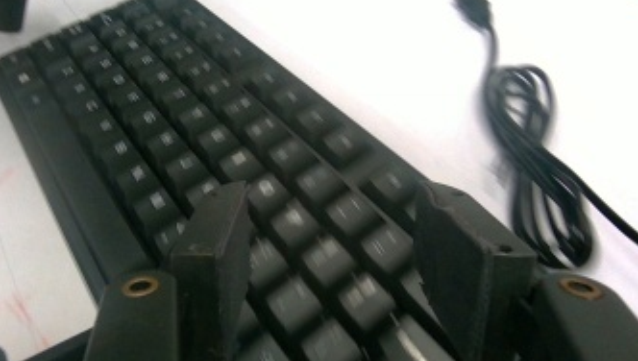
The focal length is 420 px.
Q: I'd like to know the distance between the point at 98,285 and the keys @ 177,106. (Unit: inches) A rough figure will do.
A: ~4in.
Q: I'd like to know the distance between the point at 300,58 and the point at 58,8. (Unit: inches) A rough figure will do.
A: ~8in.
Q: I'd like to know the distance between the point at 148,93 and the point at 108,116. (Unit: inches) A rough figure will do.
A: ~1in.
Q: I'd like to know the distance between the point at 289,260 and the point at 285,22. (Unit: inches) A rough figure will do.
A: ~7in.
Q: What's the depth of the keys @ 177,106 in this frame? (Unit: inches) A rough figure will do.
A: ~8in.
Q: How far does the point at 98,285 lie from the point of view of this shot? (Unit: inches) A rough figure will do.
A: ~6in.
Q: What's the camera's distance to the point at 285,22? (Unit: inches) A rough figure will do.
A: ~11in.
